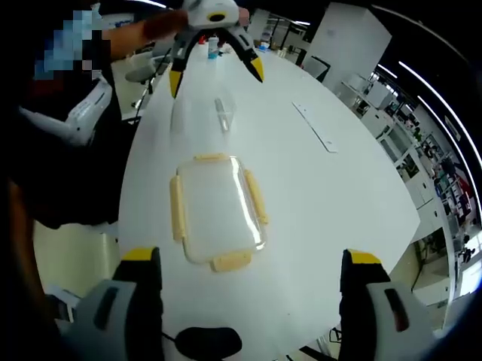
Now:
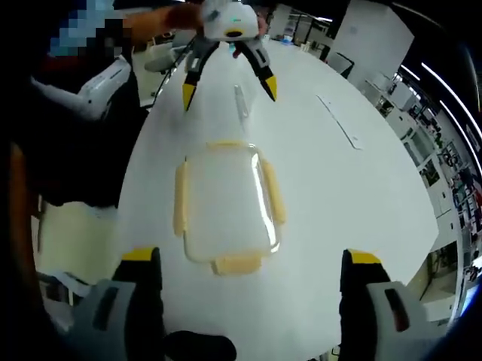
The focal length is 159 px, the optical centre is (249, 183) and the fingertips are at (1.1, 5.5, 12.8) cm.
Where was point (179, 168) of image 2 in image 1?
[172, 181]
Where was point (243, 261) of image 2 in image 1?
[236, 260]
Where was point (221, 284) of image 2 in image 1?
[218, 281]
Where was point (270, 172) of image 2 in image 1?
[252, 180]
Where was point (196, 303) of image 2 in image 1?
[200, 300]
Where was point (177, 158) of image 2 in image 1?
[169, 171]
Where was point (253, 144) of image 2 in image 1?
[234, 156]
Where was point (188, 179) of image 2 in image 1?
[181, 190]
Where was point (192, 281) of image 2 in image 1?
[194, 281]
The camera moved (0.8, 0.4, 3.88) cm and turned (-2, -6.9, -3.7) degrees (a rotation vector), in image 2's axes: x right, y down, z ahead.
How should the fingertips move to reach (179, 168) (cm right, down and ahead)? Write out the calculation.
Match in image 1: (172, 181)
Lens distortion: too large to triangulate
Depth ~ 25.7 cm
Right of the camera ~ -12.1 cm
Down from the camera ~ -2.6 cm
Offset = (right, down, depth) - fingertips = (-12.1, -2.6, 25.7) - (1.1, 5.5, 12.8) = (-13.2, -8.1, 12.9) cm
Between the fingers? no
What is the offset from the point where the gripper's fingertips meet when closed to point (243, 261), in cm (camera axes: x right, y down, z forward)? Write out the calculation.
Match in image 1: (236, 260)
Lens distortion: small
Without the rotation = (236, 260) rotated by (2, 6.9, 3.7) degrees = (251, 253)
Shift in x = 251 - 243 = 8 px, too small to triangulate
Depth ~ 20.4 cm
Right of the camera ~ -0.9 cm
Down from the camera ~ 11.1 cm
Offset = (right, down, depth) - fingertips = (-0.9, 11.1, 20.4) - (1.1, 5.5, 12.8) = (-2.0, 5.6, 7.6) cm
Between the fingers? no
